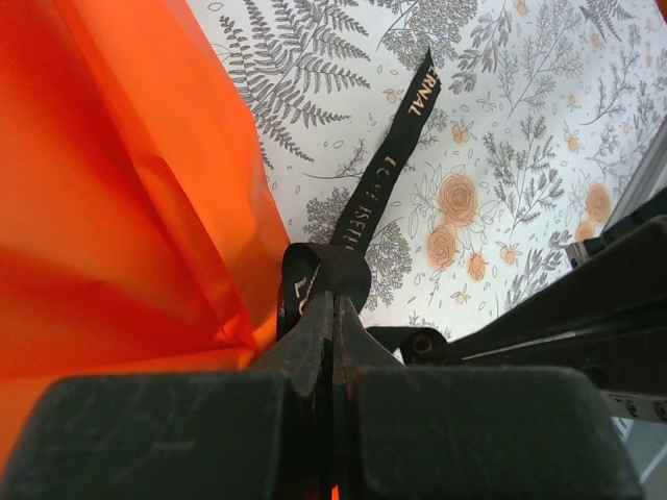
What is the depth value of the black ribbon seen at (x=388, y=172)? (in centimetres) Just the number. 28.9
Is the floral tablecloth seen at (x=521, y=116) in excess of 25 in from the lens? No
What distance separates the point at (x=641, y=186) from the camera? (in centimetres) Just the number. 43.1
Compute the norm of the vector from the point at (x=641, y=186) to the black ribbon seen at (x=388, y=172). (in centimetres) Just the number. 32.5
